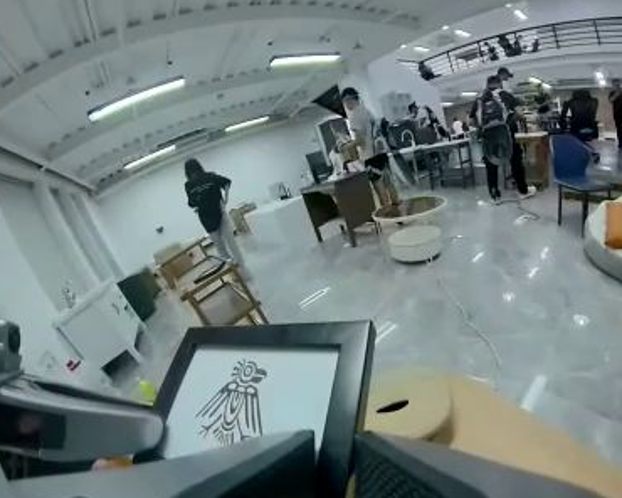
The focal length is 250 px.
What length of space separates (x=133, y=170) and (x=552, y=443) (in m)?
7.342

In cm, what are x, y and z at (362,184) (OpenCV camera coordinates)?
(54.6, -71.5, 276.6)

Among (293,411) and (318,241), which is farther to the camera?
(318,241)

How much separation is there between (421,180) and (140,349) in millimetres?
5109

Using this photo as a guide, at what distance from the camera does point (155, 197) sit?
579.4 centimetres

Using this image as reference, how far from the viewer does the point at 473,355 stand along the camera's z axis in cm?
95.3

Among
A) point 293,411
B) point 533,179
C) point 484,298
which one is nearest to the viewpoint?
point 293,411

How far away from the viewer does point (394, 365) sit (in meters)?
1.085

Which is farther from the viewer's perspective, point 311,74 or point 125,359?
point 311,74

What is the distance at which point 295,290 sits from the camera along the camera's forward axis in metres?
2.319

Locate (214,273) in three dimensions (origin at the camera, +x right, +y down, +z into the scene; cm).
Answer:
(-44.6, 10.1, 114.3)

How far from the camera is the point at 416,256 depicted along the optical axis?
75.66 inches

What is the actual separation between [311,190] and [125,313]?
2.576m

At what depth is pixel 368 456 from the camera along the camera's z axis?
0.075 metres

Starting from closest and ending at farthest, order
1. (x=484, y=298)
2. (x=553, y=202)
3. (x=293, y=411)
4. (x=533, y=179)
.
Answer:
(x=293, y=411), (x=484, y=298), (x=553, y=202), (x=533, y=179)

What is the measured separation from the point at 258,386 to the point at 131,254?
22.706ft

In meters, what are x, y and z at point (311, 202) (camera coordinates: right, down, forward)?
(0.008, -0.596, 3.324)

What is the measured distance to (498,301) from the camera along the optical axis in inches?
47.50

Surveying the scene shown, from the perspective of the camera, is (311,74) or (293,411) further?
(311,74)

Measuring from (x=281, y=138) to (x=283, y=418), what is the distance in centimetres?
685.3

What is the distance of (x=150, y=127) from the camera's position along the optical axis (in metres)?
4.675

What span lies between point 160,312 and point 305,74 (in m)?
5.044

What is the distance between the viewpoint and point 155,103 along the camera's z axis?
136.68 inches
